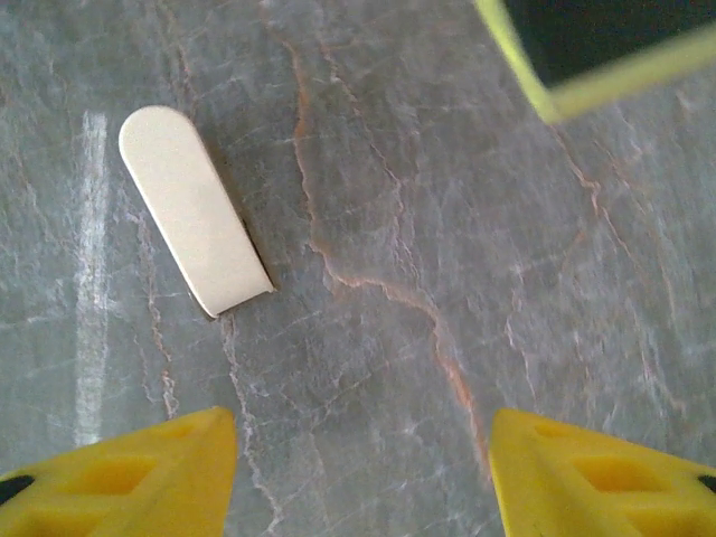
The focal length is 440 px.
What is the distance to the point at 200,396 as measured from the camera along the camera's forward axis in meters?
0.158

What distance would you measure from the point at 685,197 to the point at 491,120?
0.102 metres

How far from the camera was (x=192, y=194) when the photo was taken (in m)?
0.126

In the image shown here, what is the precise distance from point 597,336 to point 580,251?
0.038 m

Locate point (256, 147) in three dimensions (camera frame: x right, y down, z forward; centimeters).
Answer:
(-4.1, -4.5, 16.8)

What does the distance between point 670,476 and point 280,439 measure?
0.129 metres

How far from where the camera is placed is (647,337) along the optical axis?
194mm

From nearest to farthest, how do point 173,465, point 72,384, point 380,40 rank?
point 173,465 < point 72,384 < point 380,40

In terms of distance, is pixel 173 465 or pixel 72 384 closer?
pixel 173 465

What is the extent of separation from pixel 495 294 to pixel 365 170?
74 mm

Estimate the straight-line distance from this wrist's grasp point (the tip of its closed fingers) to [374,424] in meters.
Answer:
0.080

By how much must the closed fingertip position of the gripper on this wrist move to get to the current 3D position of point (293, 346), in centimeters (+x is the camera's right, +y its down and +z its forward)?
(-2.6, -0.4, 7.2)

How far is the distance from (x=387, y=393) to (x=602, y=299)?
10.4cm

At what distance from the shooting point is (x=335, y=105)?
0.174 metres

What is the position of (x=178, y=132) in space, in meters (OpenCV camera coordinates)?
(-0.052, -0.038, 0.124)

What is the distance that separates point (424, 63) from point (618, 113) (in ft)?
0.308

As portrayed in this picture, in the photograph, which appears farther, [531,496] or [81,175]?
[81,175]

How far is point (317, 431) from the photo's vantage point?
165 millimetres

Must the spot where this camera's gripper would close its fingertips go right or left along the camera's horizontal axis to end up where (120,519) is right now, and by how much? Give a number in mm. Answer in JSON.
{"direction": "left", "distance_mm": 31}

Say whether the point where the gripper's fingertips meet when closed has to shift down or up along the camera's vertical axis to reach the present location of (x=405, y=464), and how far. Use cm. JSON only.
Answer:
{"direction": "down", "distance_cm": 4.3}

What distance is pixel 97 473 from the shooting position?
0.070 m

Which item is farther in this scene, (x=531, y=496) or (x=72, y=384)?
(x=72, y=384)

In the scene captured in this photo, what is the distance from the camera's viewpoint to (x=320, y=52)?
17.5 centimetres

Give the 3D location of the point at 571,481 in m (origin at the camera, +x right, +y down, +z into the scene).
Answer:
(0.030, 0.031, 0.062)

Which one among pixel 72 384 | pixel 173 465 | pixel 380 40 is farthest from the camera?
pixel 380 40

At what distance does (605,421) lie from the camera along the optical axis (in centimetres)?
18.7

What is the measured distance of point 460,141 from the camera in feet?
0.602
